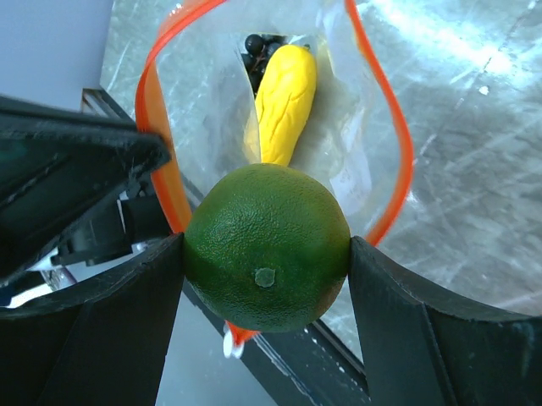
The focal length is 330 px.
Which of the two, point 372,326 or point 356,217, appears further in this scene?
point 356,217

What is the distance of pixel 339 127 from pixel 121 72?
390mm

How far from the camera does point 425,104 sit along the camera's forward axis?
255mm

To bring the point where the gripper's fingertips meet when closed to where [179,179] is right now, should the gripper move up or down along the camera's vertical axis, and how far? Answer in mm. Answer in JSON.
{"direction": "up", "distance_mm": 28}

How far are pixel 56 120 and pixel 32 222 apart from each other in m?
0.04

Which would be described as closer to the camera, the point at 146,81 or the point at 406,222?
the point at 146,81

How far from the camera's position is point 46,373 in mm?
62

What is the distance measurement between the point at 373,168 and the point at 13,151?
0.25m

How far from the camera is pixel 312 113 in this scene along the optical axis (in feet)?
1.04

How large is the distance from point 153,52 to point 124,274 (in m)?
0.08

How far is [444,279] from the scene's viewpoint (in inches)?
10.48

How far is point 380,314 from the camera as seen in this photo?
0.323 ft

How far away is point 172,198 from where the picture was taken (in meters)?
0.15

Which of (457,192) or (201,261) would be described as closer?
(201,261)

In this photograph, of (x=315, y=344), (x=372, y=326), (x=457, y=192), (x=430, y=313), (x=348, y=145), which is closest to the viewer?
(x=430, y=313)

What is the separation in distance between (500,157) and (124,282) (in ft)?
0.81

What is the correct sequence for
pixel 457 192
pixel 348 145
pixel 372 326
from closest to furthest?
pixel 372 326
pixel 457 192
pixel 348 145

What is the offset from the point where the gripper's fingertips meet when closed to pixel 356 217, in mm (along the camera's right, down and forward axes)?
(78, -3, 157)

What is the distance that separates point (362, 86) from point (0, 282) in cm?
27.1

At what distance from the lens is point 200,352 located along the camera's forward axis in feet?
1.61

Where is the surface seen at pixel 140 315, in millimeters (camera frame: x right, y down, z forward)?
(-41, 34, 99)

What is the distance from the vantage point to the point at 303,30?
0.31 meters

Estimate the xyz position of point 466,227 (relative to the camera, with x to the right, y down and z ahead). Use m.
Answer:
(0.143, 0.020, 0.251)

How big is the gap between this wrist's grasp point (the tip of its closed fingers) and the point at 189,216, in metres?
0.04

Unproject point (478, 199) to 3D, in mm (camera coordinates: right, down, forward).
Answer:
(147, -2, 243)

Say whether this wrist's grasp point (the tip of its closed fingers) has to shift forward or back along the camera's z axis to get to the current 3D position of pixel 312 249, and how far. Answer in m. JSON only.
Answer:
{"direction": "back", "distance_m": 0.027}

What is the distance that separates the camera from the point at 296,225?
0.12m
